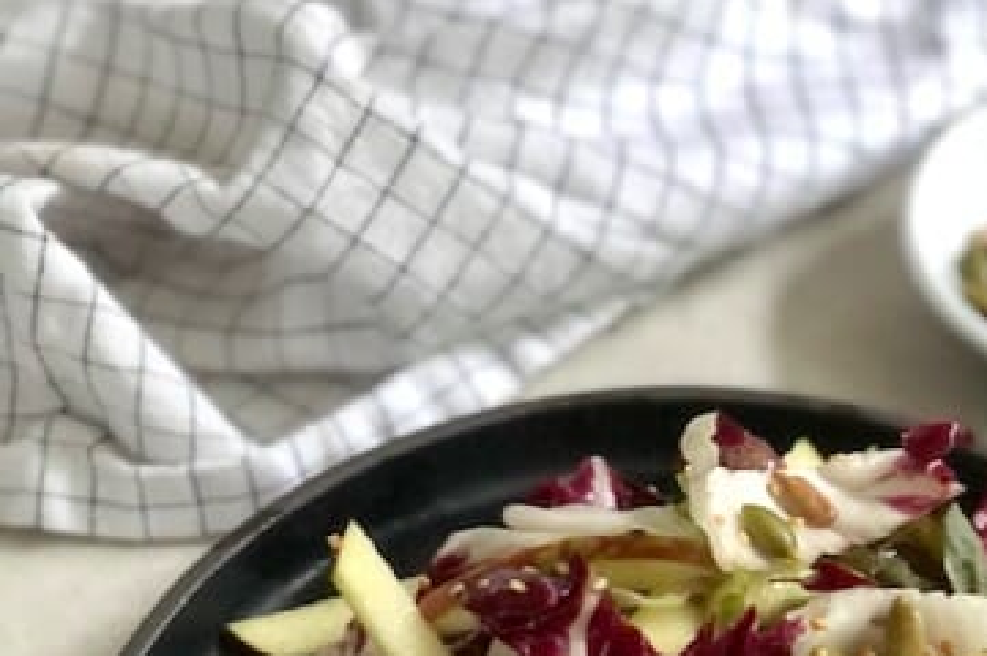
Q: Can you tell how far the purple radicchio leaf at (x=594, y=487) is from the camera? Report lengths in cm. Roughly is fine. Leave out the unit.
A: 71
